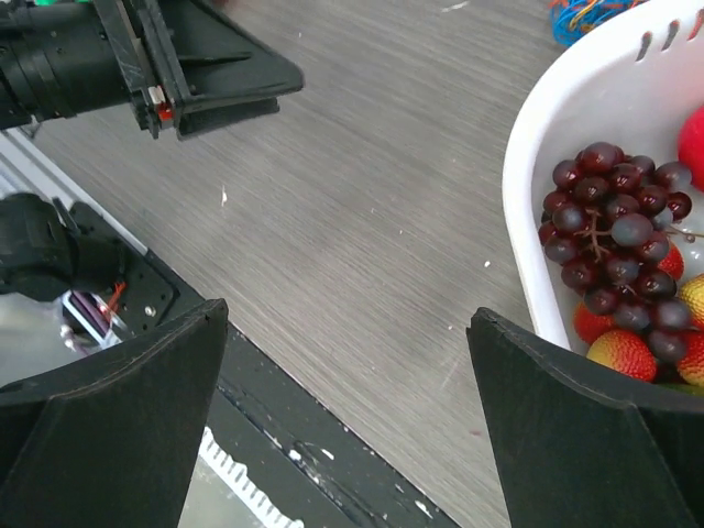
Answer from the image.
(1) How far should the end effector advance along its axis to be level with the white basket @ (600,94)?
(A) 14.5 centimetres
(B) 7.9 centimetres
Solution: A
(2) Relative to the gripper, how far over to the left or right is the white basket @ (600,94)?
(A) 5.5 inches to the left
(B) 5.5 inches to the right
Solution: B
